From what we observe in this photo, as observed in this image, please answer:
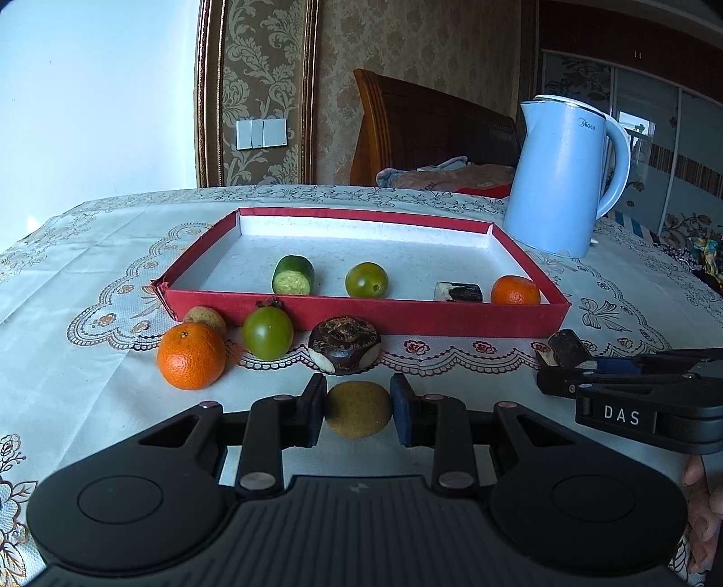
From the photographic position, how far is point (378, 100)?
113.2 centimetres

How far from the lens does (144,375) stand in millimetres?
187

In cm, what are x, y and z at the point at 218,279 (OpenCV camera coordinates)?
(-13.0, -2.0, 29.8)

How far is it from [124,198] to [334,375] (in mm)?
689

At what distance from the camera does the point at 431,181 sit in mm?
1128

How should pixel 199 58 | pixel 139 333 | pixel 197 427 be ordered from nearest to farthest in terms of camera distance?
pixel 197 427 < pixel 139 333 < pixel 199 58

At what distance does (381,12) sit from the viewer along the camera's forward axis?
1.04 metres

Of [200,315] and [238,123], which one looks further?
[238,123]

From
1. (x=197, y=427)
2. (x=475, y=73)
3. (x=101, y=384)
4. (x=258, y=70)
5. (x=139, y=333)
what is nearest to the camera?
(x=197, y=427)

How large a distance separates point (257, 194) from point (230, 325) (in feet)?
1.37

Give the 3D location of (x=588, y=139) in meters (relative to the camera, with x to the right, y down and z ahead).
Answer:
(0.322, -0.226, 0.351)

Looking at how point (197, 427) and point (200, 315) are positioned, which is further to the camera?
point (200, 315)

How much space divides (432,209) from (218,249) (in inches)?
14.00

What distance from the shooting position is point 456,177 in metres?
1.28

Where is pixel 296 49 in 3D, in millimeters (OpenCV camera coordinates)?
(-195, -802, 851)

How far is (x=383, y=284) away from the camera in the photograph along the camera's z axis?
266mm

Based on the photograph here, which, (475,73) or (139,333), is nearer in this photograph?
(139,333)

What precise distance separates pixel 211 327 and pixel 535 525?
0.21m

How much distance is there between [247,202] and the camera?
1.717 ft

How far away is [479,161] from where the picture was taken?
1.83m

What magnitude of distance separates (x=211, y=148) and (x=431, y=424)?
0.95 meters

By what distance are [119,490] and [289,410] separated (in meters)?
0.06

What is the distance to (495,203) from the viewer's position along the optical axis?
2.165ft
